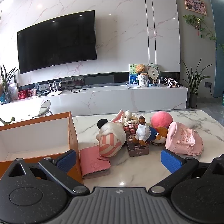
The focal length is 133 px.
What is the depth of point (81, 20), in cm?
128.1
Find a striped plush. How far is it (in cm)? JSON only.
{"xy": [112, 139], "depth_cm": 32.9}
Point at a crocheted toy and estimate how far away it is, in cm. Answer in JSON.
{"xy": [129, 119], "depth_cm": 44.6}
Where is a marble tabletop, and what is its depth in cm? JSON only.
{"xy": [199, 124], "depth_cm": 50.5}
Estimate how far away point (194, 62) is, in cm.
169.5
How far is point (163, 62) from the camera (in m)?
1.688
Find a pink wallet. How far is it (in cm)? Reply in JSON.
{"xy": [94, 164], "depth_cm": 31.9}
